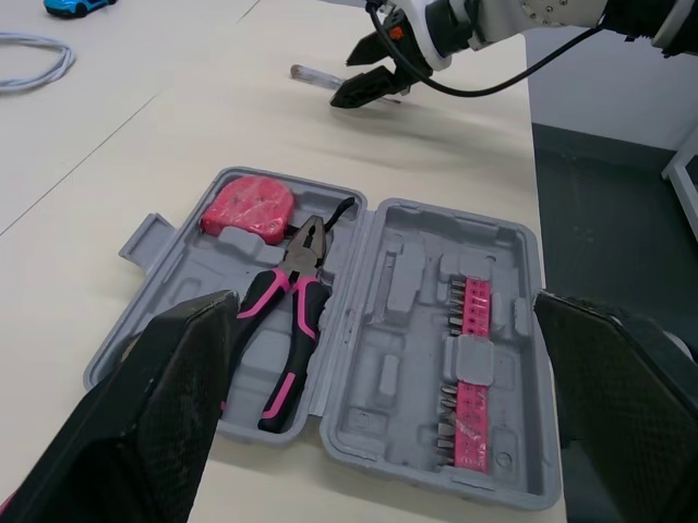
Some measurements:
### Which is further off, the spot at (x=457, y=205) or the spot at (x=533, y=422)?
spot at (x=457, y=205)

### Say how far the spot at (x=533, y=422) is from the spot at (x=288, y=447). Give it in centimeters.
12.8

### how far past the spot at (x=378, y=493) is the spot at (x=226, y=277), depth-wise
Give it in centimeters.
6.6

